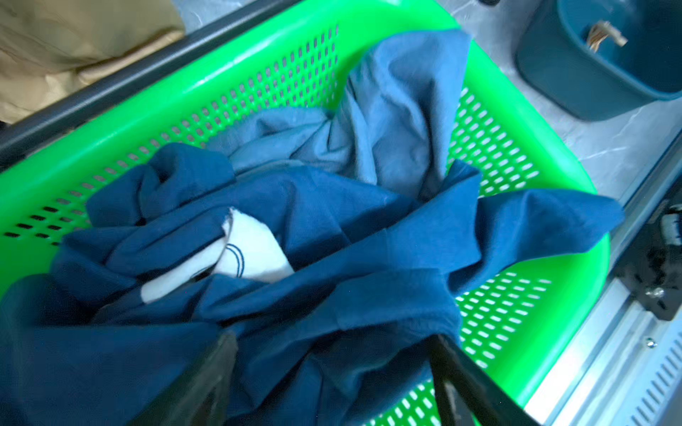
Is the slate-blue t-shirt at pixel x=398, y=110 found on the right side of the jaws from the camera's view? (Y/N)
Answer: Y
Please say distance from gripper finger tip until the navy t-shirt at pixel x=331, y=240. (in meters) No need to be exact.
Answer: ~0.06m
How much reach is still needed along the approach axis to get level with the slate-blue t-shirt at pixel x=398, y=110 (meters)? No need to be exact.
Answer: ~0.13m
